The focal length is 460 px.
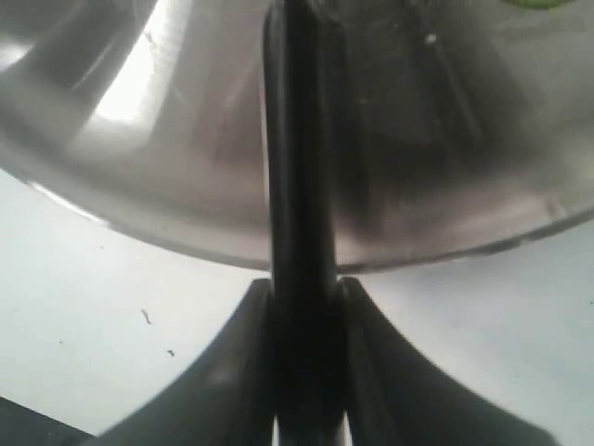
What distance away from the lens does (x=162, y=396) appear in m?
0.076

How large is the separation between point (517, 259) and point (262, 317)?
3.16 inches

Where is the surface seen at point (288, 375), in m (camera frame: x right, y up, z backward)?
(-0.002, -0.036, -0.097)

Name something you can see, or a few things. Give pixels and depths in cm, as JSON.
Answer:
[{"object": "knife", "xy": [297, 167], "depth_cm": 9.9}]

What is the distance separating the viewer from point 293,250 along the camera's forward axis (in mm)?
98

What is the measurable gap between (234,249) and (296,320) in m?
0.057

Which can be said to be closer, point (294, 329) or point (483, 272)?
point (294, 329)

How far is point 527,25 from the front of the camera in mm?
107

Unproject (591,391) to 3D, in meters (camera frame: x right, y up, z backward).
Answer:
(0.097, -0.062, -0.152)

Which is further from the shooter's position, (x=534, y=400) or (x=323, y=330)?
(x=534, y=400)

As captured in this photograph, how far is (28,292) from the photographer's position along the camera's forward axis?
0.588 ft

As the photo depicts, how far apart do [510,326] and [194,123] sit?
4.60 inches

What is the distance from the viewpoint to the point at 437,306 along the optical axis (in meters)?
0.148

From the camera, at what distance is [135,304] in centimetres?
17.2

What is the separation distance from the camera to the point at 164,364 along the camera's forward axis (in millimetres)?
184

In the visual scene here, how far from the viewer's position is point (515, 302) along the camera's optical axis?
0.142m

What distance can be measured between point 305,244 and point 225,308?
7.8cm

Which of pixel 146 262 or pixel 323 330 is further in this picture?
pixel 146 262
